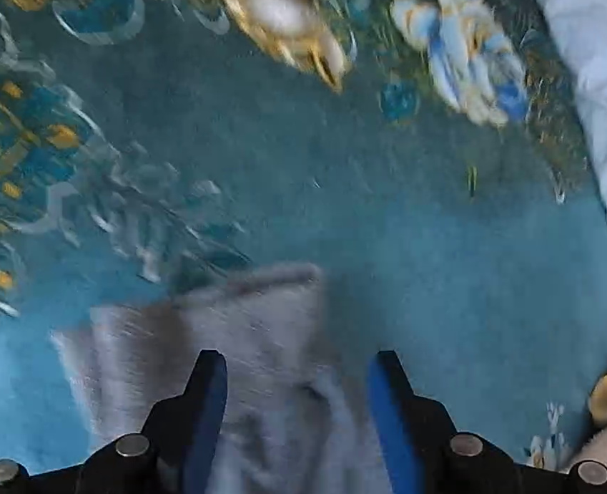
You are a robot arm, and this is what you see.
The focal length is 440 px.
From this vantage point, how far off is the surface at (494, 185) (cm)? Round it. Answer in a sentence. The surface at (494, 185) lies at roughly 35 cm from the camera.
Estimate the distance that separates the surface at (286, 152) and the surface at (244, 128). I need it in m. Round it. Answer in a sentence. The estimated distance from the surface at (244, 128) to the surface at (286, 152) is 0.03 m.
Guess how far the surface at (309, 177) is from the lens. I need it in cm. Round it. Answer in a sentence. The surface at (309, 177) has a depth from the camera of 26 cm.
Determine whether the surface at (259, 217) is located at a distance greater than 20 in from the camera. No
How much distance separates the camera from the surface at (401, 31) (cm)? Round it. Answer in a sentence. The distance from the camera to the surface at (401, 31) is 35 cm.
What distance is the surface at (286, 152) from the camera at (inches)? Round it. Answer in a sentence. The surface at (286, 152) appears at a camera distance of 10 in.
